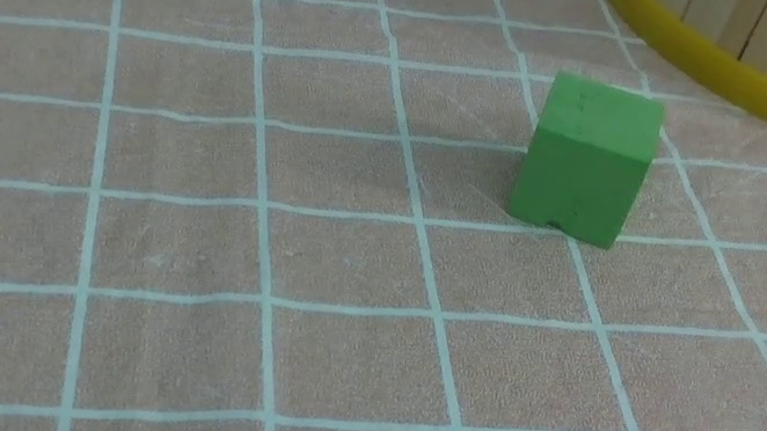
How much jaw opening does the green cube require? In m, please.
about 0.034 m

Work out how far the green cube is from the camera's viewpoint. In m, please.
about 0.301 m

